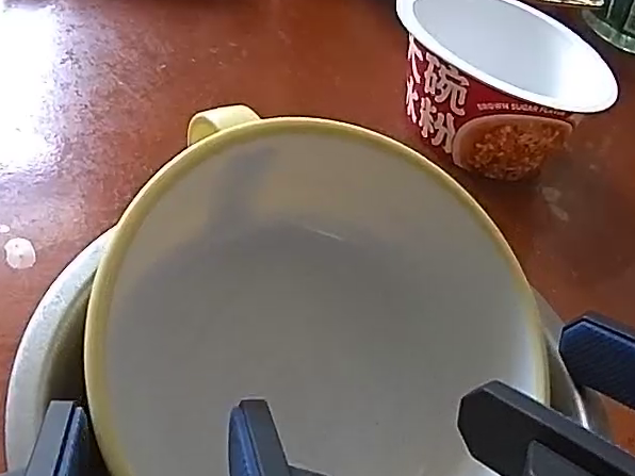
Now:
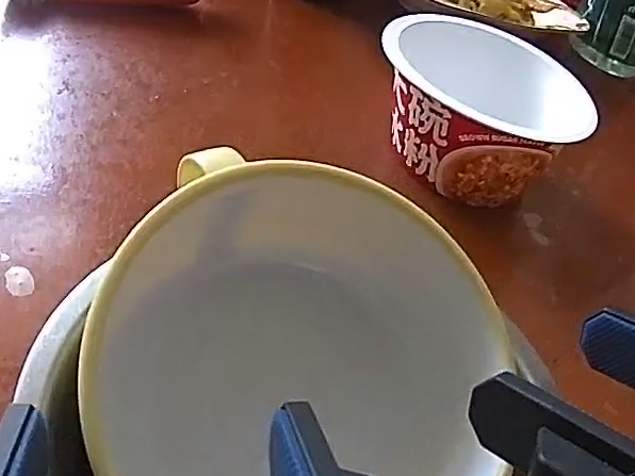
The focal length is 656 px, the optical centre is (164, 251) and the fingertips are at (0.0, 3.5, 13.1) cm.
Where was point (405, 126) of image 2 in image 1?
[420, 95]
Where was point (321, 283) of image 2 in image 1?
[338, 252]
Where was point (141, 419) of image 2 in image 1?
[145, 396]
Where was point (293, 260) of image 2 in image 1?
[309, 225]
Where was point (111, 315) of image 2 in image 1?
[118, 285]
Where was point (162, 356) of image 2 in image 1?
[168, 328]
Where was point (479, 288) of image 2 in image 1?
[506, 254]
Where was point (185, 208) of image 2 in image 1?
[197, 166]
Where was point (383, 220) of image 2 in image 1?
[404, 182]
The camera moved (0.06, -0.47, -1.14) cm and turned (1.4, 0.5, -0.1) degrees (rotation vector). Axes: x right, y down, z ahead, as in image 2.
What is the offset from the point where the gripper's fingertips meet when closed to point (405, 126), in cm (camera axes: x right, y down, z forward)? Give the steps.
Match in image 1: (420, 95)
Lens distortion: too large to triangulate
Depth ≈ 28.2 cm
Right of the camera ≈ 11.0 cm
Down from the camera ≈ -5.8 cm
From the fingertips = (right, down, depth) - fingertips = (11.0, -5.8, 28.2) - (0.0, 3.5, 13.1) = (11.0, -9.3, 15.1) cm
Is that point where the fingertips would close? no
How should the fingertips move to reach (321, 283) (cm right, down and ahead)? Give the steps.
Match in image 1: (338, 252)
Lens distortion: too large to triangulate
Depth ≈ 17.6 cm
Right of the camera = (x - centre x) · depth / focal length = (321 - 164) · 17.6 / 656 = 4.2 cm
Down from the camera = (y - centre y) · depth / focal length = (283 - 251) · 17.6 / 656 = 0.9 cm
From the fingertips = (right, down, depth) - fingertips = (4.2, 0.9, 17.6) - (0.0, 3.5, 13.1) = (4.2, -2.6, 4.5) cm
Is that point where the fingertips would close? no
